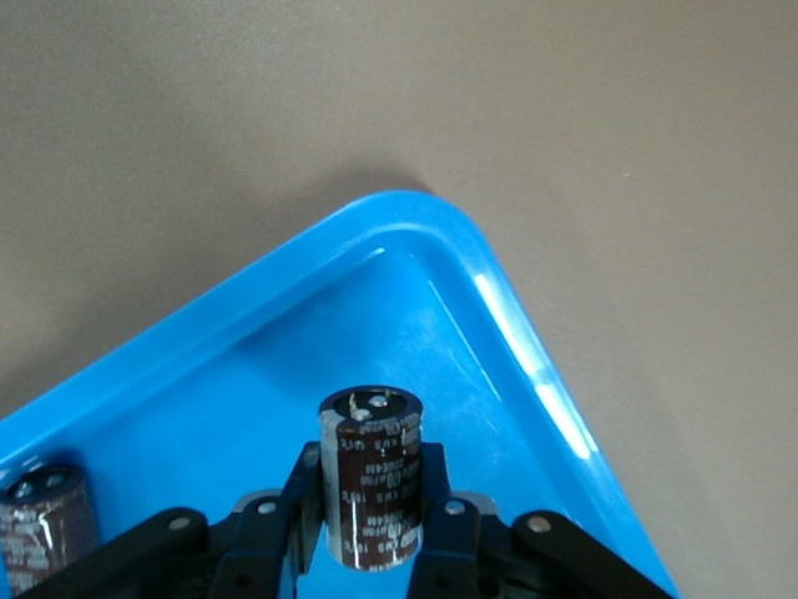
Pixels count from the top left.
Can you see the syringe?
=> no
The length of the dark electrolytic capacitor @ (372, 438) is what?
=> about 0.051 metres
